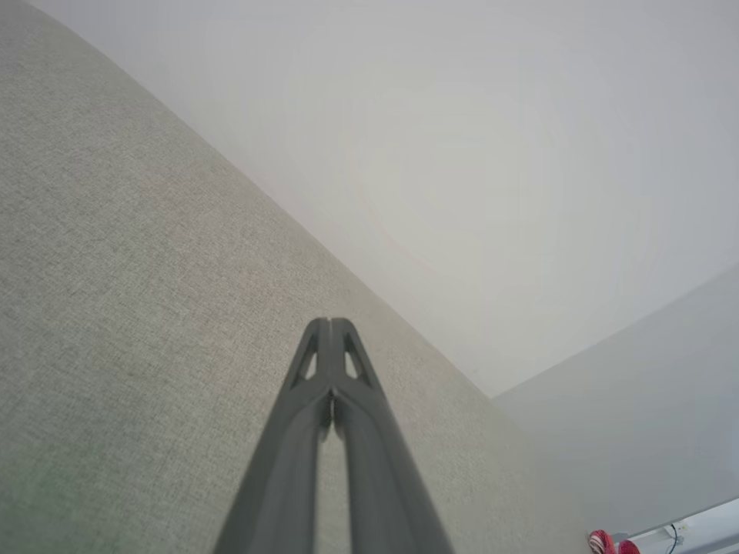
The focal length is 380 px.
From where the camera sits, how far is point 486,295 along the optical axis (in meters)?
0.740

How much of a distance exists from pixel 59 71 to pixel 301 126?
1.036 ft

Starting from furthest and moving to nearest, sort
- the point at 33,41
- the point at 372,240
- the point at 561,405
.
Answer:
1. the point at 561,405
2. the point at 372,240
3. the point at 33,41

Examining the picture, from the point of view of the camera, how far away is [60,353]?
16.2 cm

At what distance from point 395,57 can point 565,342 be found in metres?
0.646

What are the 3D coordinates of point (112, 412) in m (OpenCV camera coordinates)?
(-0.120, 0.064, 0.166)

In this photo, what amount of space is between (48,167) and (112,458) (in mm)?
186

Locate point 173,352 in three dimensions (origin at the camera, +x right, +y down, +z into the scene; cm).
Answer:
(-11.2, 4.3, 20.7)

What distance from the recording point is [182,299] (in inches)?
9.21

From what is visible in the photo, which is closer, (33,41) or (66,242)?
(66,242)

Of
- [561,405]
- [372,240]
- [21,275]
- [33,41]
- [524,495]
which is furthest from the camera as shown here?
[561,405]

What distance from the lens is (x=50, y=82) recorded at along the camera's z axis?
0.270m

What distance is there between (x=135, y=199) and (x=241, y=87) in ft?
1.114

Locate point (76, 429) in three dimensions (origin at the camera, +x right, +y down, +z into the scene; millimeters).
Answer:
(-128, 67, 153)

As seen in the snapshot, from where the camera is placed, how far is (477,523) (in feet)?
1.101

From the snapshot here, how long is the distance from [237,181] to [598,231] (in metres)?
0.596

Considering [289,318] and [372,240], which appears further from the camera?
[372,240]

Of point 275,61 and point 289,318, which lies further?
point 275,61

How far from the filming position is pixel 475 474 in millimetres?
383

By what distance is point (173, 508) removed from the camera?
0.540 ft

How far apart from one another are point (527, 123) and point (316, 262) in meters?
0.384

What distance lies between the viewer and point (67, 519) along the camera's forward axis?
13.7 centimetres

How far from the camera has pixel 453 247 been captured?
680 millimetres
